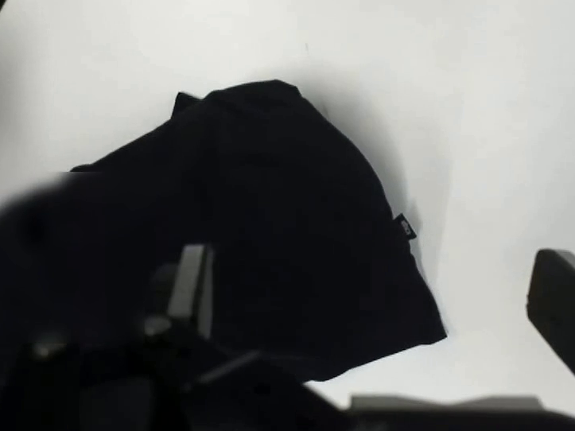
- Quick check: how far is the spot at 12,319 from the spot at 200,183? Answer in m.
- 0.164 m
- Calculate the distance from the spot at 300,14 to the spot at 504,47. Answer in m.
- 0.138 m
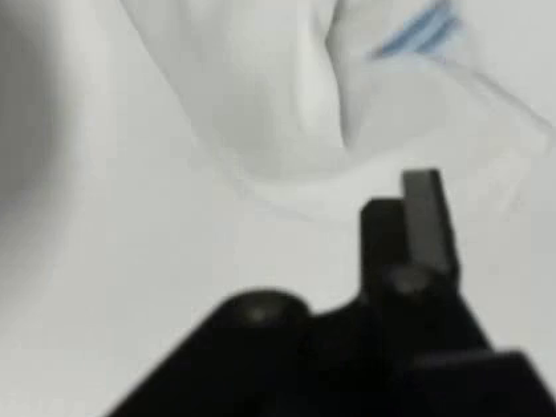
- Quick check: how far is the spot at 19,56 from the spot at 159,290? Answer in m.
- 0.174 m
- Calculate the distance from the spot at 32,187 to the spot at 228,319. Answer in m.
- 0.527 m
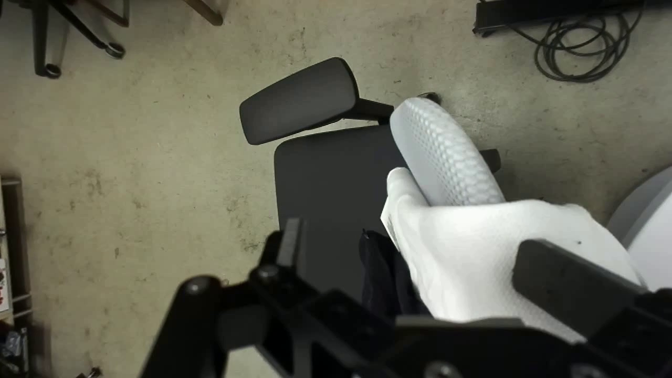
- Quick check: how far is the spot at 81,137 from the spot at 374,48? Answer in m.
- 1.468 m
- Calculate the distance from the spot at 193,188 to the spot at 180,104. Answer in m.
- 0.342 m
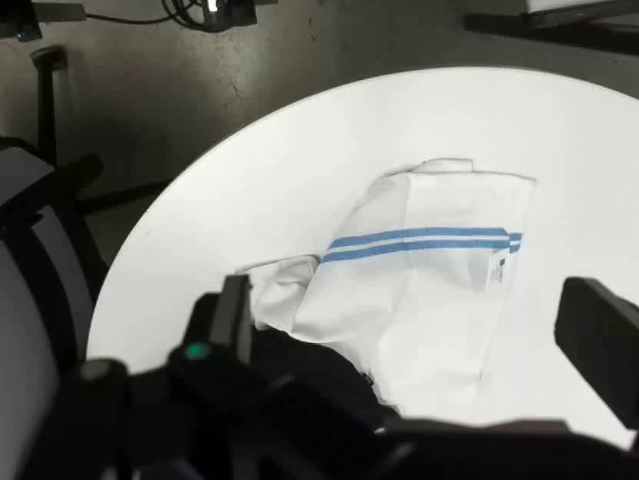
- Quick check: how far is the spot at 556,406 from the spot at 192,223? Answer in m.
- 0.520 m
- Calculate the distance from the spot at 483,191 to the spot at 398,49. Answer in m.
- 0.778 m
